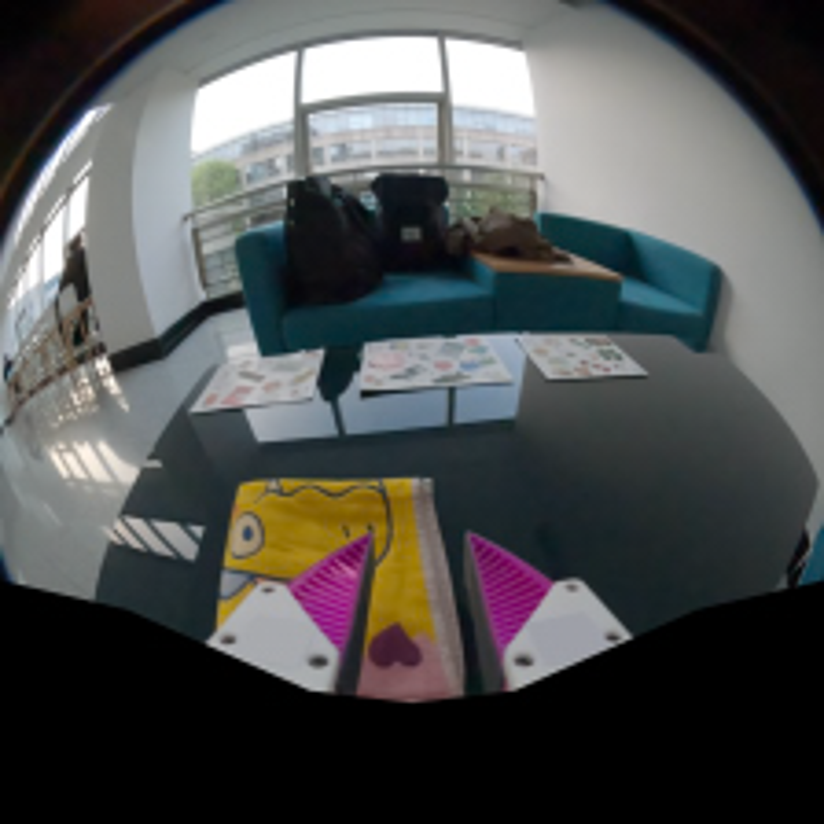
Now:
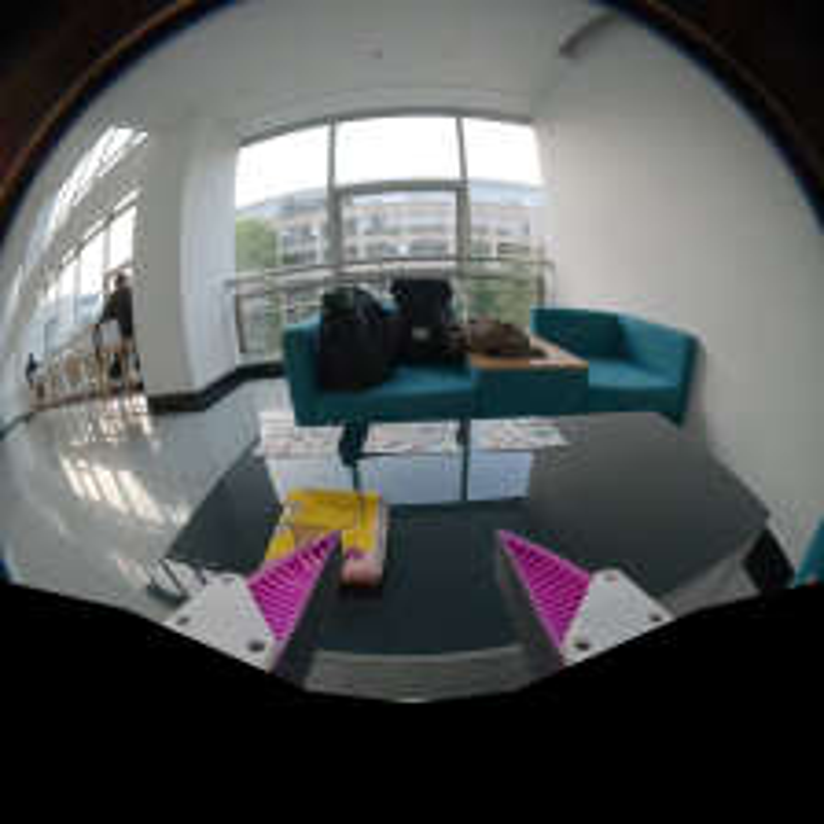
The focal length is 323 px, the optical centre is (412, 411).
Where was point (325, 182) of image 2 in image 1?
[291, 102]
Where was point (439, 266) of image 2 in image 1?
[422, 172]
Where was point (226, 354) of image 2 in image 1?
[186, 292]
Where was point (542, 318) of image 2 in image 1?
[550, 224]
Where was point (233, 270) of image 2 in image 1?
[191, 204]
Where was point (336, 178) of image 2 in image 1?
[303, 98]
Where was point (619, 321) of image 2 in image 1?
[631, 238]
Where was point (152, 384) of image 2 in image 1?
[112, 341]
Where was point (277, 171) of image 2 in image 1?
[238, 100]
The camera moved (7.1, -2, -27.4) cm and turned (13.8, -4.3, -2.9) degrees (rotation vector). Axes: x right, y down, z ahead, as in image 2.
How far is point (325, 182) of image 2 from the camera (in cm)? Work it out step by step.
Same point in image 1: (291, 102)
Lens distortion: too large to triangulate
Depth ≈ 252.0 cm
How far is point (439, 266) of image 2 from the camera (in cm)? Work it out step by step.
Same point in image 1: (422, 172)
Lens distortion: too large to triangulate
Depth ≈ 286.1 cm
